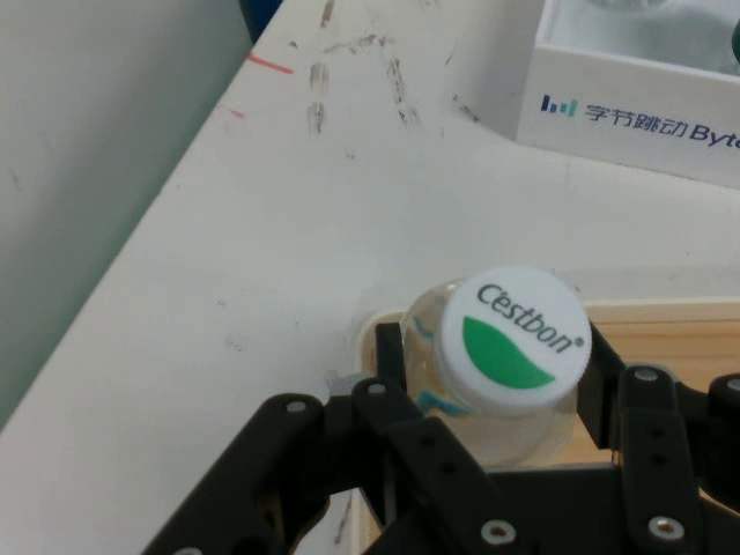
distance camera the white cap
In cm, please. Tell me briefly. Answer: 16.5 cm, roughly.
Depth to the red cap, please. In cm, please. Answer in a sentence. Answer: I don't see the red cap anywhere in the frame.
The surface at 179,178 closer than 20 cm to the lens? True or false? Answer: False
